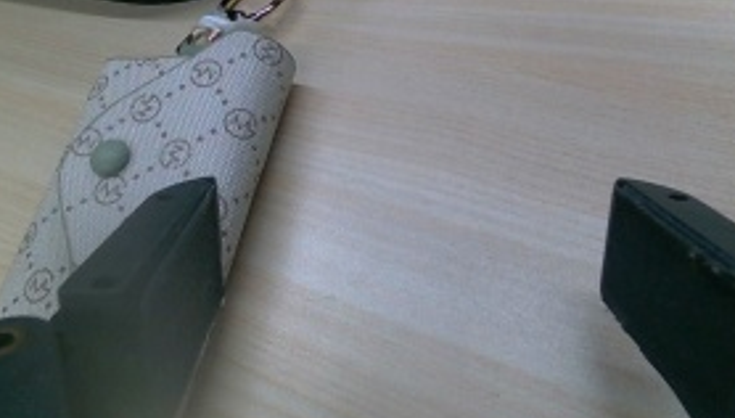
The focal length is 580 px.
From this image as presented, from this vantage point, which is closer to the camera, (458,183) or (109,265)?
(109,265)

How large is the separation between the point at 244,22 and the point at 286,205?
0.068 meters

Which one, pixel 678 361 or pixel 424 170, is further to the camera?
pixel 424 170

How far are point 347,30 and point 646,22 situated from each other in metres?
0.086

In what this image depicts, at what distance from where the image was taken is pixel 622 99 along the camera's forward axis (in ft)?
0.476

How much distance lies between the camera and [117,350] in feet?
0.225

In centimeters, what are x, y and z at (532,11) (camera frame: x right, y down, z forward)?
(4.8, -5.7, 16.4)

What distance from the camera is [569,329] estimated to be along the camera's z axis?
0.127m

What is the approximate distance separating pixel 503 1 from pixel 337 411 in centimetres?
12.3

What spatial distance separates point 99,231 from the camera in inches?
5.47

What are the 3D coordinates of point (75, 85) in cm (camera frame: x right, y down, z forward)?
(-10.7, -4.5, 20.6)

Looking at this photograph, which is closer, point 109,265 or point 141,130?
point 109,265

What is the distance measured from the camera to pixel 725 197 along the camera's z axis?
0.129 meters

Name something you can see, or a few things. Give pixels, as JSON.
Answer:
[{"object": "monogrammed key pouch", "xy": [149, 178]}]

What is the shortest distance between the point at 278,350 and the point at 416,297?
1.44 inches

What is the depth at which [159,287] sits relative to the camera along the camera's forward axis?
74 mm

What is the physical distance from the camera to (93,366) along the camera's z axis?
6.9 centimetres

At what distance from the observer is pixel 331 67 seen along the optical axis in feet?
0.578
